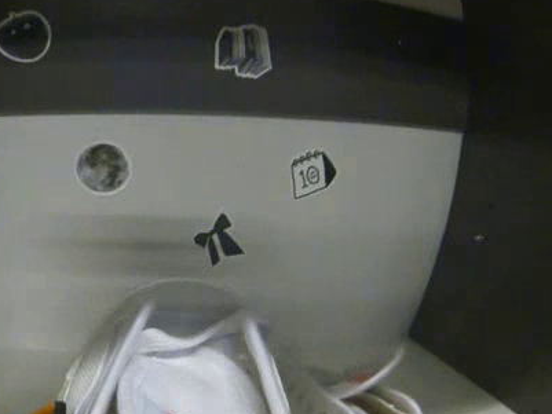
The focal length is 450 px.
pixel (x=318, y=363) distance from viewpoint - 379 mm
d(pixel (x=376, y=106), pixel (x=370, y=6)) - 97 mm
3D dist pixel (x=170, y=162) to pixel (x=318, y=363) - 238 mm
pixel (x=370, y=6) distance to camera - 338 mm
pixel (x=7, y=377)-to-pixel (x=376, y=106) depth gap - 102 mm
